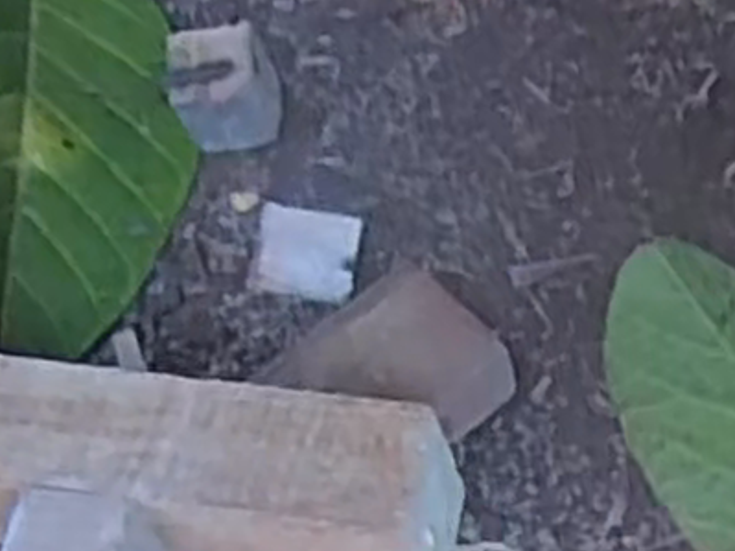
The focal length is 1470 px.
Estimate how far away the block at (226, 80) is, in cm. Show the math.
Opposite edges: (225, 24), (225, 154)
Physical size ≈ 4.9 cm
Apparent size = 154 - 24 = 130 px
Depth = focal length × physical size / apparent size = 1470 × 4.9 / 130 = 55.4 cm
